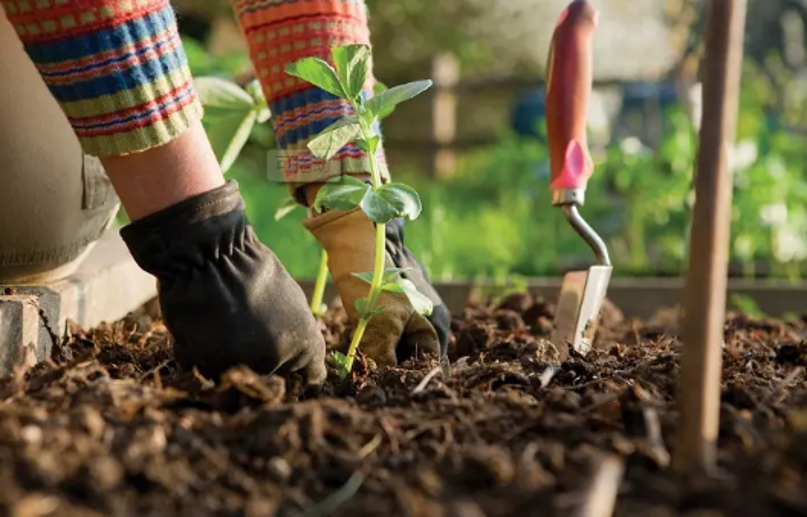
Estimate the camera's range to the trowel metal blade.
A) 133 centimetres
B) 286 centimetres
A
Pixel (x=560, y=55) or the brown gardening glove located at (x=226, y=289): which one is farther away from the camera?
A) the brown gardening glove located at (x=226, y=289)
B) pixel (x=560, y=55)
B
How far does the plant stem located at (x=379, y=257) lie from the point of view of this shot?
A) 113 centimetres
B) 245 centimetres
A
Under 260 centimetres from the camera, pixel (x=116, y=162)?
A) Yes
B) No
A
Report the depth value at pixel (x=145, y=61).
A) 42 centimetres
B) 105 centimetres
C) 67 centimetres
B
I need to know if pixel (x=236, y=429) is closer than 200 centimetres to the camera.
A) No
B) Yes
B
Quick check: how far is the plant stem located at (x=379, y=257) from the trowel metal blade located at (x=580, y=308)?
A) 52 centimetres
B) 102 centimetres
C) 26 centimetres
C
